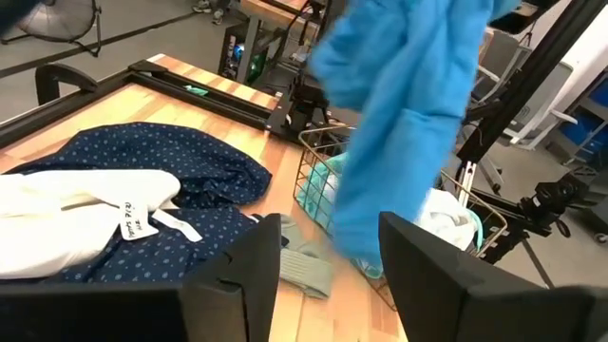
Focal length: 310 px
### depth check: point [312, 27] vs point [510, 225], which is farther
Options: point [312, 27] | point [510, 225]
point [312, 27]

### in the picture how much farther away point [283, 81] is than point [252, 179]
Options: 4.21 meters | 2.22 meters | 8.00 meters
2.22 meters

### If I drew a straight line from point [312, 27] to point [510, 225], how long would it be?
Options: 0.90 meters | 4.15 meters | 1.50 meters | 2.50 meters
1.50 meters

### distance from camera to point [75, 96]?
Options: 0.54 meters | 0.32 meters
0.54 meters

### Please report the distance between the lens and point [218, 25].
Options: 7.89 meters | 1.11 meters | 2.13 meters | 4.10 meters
4.10 meters

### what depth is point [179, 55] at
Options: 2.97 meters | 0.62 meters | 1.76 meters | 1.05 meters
2.97 meters

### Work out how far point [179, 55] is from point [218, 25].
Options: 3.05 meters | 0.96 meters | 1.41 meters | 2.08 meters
1.41 meters

